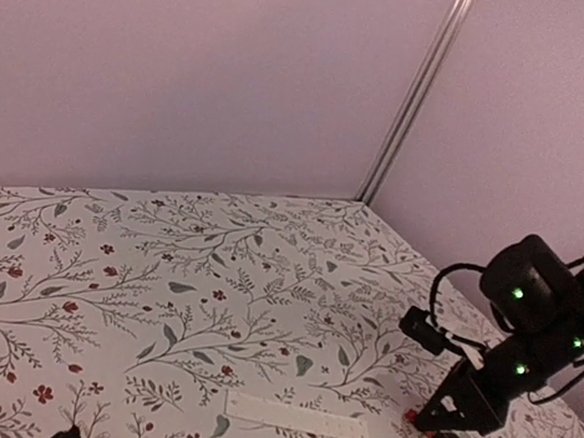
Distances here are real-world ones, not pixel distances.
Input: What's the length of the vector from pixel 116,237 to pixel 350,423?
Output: 13.6 inches
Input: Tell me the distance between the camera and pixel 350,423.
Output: 15.2 inches
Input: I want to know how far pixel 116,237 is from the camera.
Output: 19.2 inches
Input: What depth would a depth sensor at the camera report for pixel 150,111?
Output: 21.9 inches
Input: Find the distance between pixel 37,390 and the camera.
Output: 10.9 inches
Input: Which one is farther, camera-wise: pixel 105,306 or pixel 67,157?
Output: pixel 67,157
